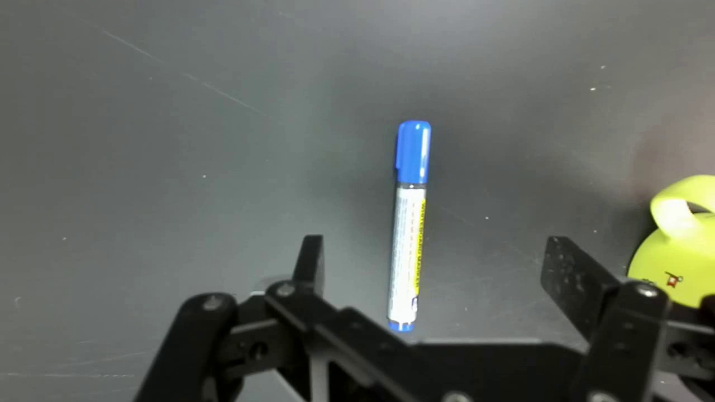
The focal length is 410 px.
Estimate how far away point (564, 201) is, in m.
0.250
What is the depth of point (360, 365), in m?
0.081
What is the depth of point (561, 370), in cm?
8.7
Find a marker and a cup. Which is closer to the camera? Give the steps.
Marker: pixel (410, 234), depth ≈ 24.7 cm
Cup: pixel (678, 262), depth ≈ 21.7 cm
Depths: 21.7 < 24.7
Answer: cup
